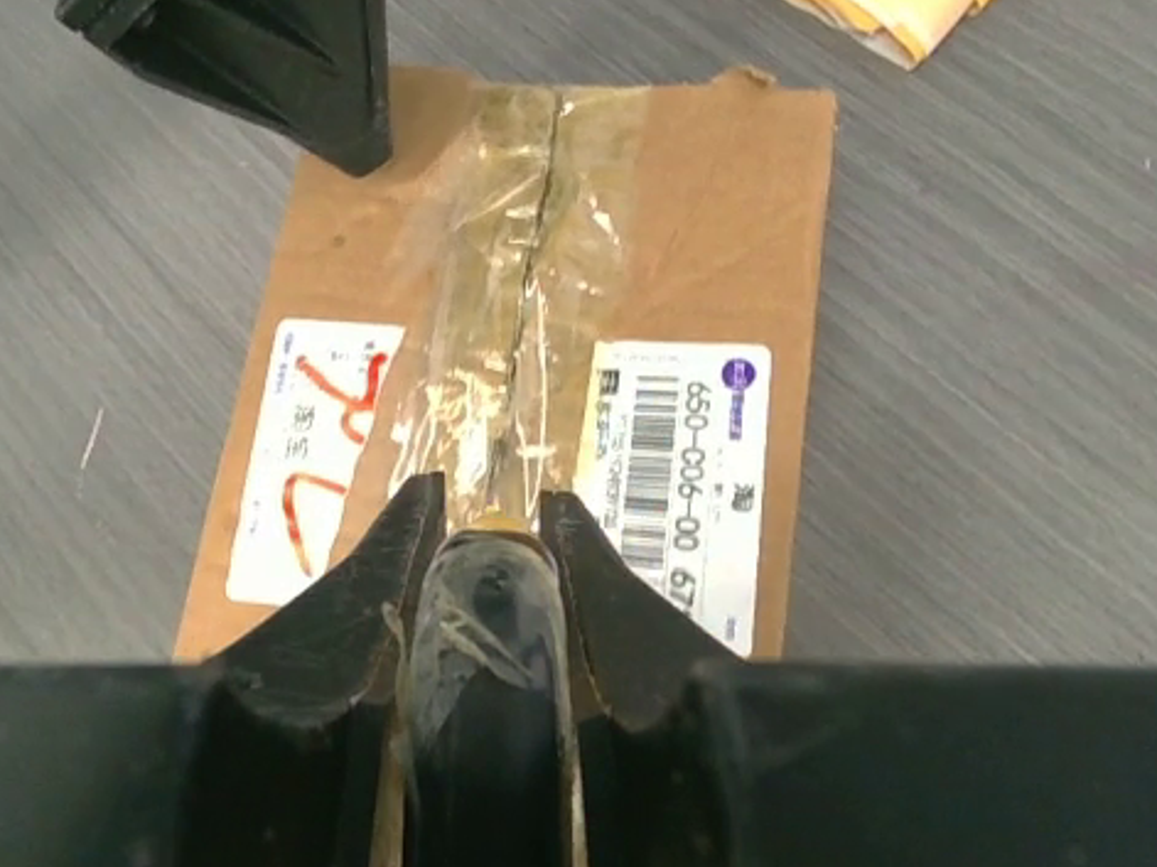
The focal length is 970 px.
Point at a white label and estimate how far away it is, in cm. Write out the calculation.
Pixel: (671, 455)
Endpoints: (575, 484), (763, 501)
Size in the image = √((763 − 575)² + (501 − 484)²) = 189 px
Real size ≈ 4.4 cm
Distance = focal length × real size / size in the image = 970 × 4.4 / 189 = 22.6 cm
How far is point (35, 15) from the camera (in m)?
0.436
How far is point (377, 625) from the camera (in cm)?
8.9
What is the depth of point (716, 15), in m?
0.369
